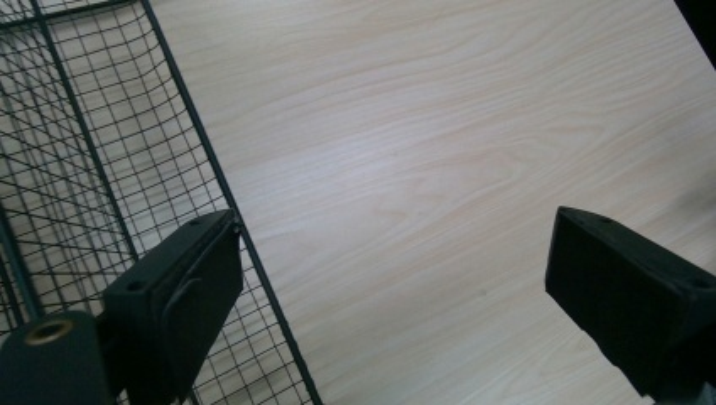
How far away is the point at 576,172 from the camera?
351 mm

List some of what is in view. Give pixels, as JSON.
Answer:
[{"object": "basket mesh", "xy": [102, 169]}]

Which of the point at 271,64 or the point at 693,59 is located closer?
the point at 271,64

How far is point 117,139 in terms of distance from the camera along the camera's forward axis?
10.55 inches

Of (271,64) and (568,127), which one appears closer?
(271,64)

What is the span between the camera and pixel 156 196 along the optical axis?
266mm

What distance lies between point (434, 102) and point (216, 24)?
0.654 feet

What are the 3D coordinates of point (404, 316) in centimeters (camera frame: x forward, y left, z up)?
(28.9, -3.6, -9.0)

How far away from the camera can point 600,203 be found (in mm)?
349

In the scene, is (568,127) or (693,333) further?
(568,127)

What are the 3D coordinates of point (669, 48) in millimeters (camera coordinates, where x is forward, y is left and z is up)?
(414, -354, 176)

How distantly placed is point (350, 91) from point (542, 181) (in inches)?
7.72

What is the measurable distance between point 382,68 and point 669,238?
1.063 ft

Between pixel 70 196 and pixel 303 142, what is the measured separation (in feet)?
0.553

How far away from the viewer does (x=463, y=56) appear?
353 millimetres

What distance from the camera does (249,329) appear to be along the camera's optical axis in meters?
0.262

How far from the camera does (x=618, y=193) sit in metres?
0.356

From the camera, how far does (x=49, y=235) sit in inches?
9.60
